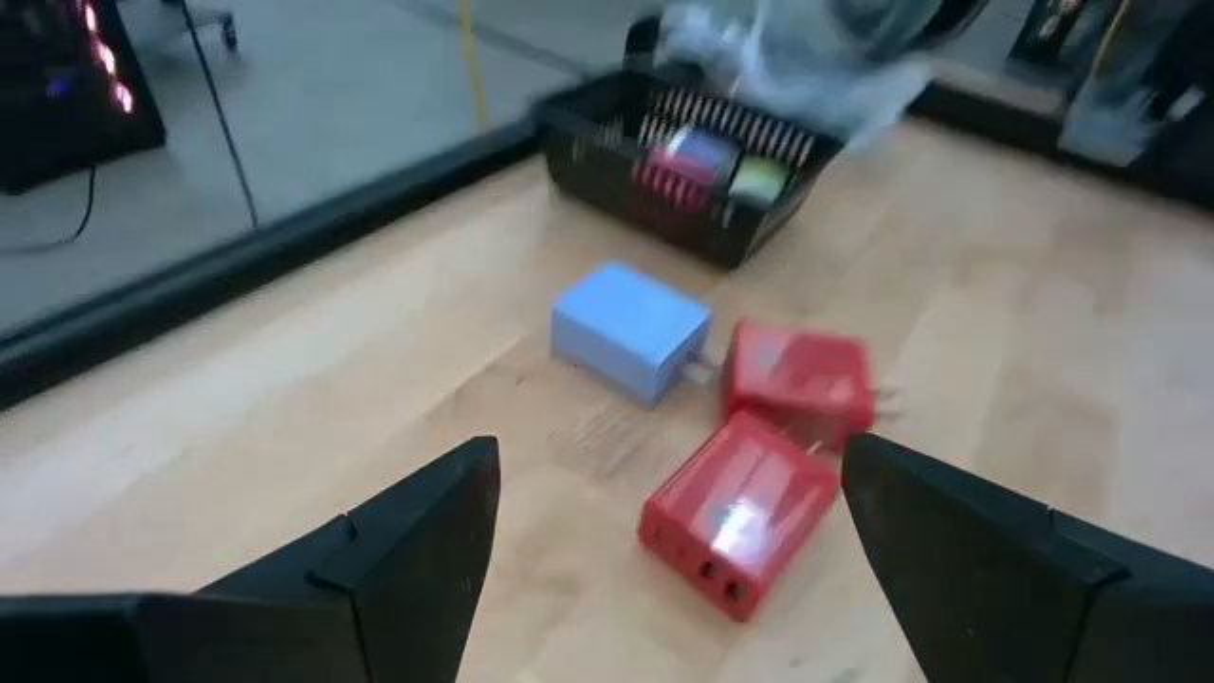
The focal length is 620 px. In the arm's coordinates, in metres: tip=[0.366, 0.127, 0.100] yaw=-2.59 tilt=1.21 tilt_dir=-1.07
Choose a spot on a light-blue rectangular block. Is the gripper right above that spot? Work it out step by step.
Light-blue rectangular block: at (632, 327)
Where the gripper would land: below the picture
Error right in the picture ≈ 0.008 m
Error up in the picture ≈ 0.127 m
Picture right, in the arm's axes = (cos(yaw), sin(yaw)) = (cos(-2.59), sin(-2.59)) = (-0.852, -0.524)
Picture up, in the arm's axes = (-sin(yaw), cos(yaw)) = (0.524, -0.852)
Move = error right × picture right + error up × picture up = 0.008 × (-0.852, -0.524) + 0.127 × (0.524, -0.852) = (0.060, -0.112) m
Target = tip + move = (0.366, 0.127) + (0.060, -0.112) = (0.426, 0.015) m
Distance to move = √(0.060² + (-0.112)²) = 0.127 m
Lined up (within 0.02 m)? 0.127 ≥ 0.02, so no
